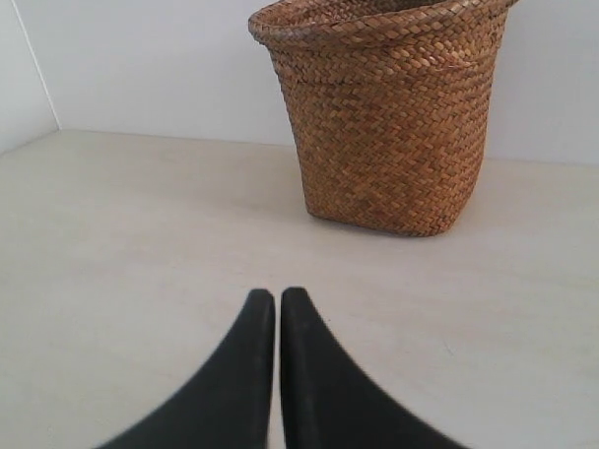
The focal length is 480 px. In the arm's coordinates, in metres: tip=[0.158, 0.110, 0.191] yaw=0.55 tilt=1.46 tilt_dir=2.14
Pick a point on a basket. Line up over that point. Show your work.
Basket: at (391, 113)
Going straight down, the gripper lands: below the image
Gap right in the image ≈ 0.093 m
Gap up in the image ≈ 0.329 m
Image right, in the arm's axes = (cos(yaw), sin(yaw)) = (cos(0.55), sin(0.55)) = (0.853, 0.523)
Image up, in the arm's axes = (-sin(yaw), cos(yaw)) = (-0.523, 0.853)
Move = gap right × image right + gap up × image up = 0.093 × (0.853, 0.523) + 0.329 × (-0.523, 0.853) = (-0.093, 0.329) m
Goal = tip + move = (0.158, 0.110) + (-0.093, 0.329) = (0.065, 0.439) m
Distance to move = √((-0.093)² + 0.329²) = 0.342 m
Lined up before the move (within 0.02 m)? 0.342 ≥ 0.02, so no
